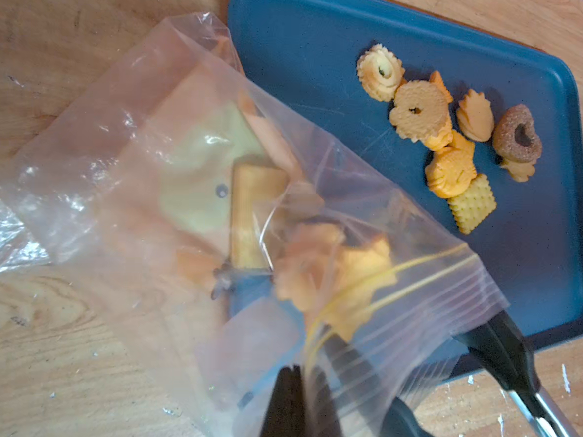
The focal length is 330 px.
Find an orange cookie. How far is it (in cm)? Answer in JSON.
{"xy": [420, 118], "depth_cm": 24.5}
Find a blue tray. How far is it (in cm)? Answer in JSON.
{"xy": [305, 25], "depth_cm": 23.3}
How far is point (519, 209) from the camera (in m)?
0.32
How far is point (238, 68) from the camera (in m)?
0.20
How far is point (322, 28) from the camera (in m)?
0.24
